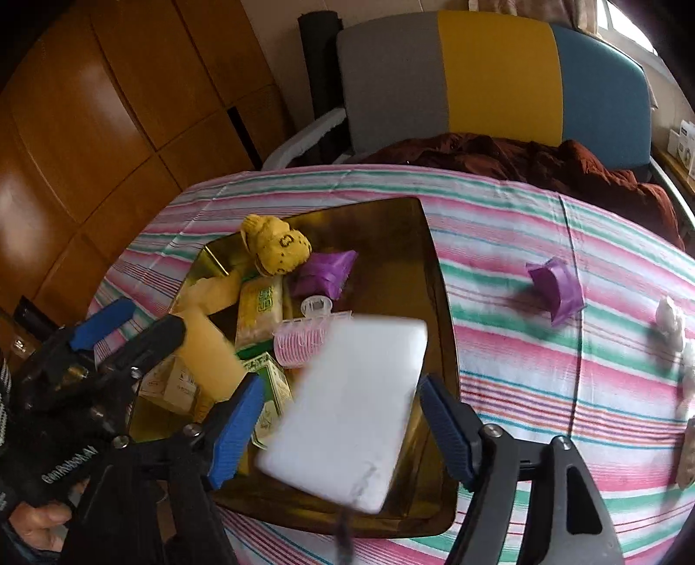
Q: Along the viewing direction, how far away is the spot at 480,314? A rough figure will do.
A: 8 in
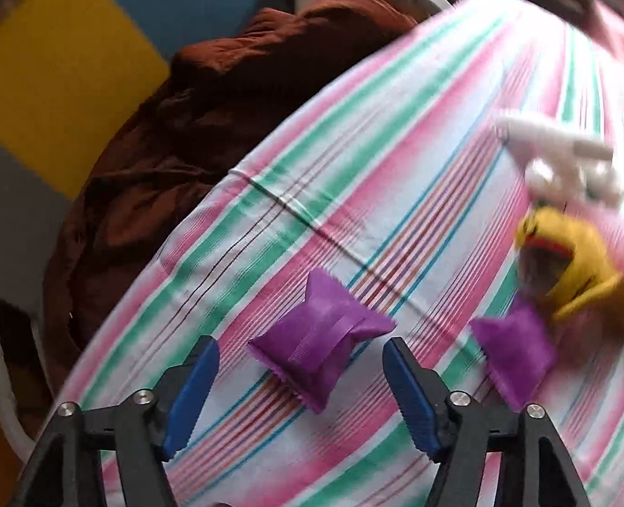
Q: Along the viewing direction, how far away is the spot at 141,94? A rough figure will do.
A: 19 in
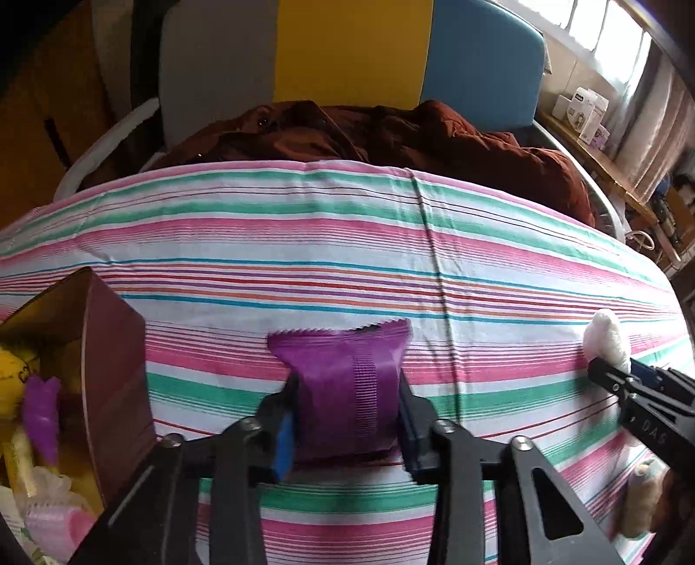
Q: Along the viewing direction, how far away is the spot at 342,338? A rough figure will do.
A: 4 in
